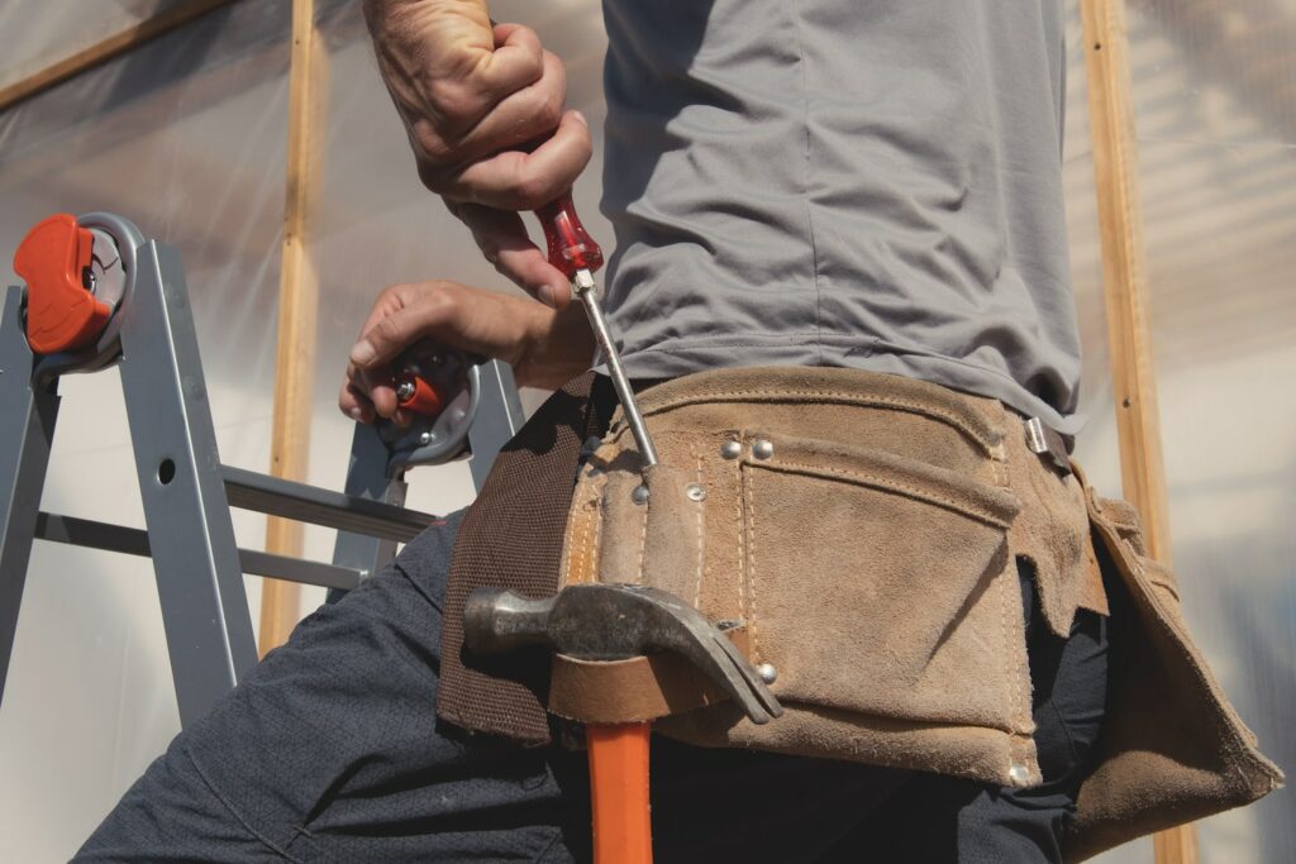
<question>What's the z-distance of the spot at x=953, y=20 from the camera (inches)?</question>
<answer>33.9 in.</answer>
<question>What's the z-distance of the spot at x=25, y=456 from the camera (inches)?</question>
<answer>46.6 in.</answer>
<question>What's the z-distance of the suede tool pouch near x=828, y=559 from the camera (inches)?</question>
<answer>30.7 in.</answer>
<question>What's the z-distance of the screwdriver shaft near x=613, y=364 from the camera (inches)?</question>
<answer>32.1 in.</answer>
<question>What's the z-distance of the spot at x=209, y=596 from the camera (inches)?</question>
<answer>41.3 in.</answer>
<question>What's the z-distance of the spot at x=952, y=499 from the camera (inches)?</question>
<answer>30.9 in.</answer>
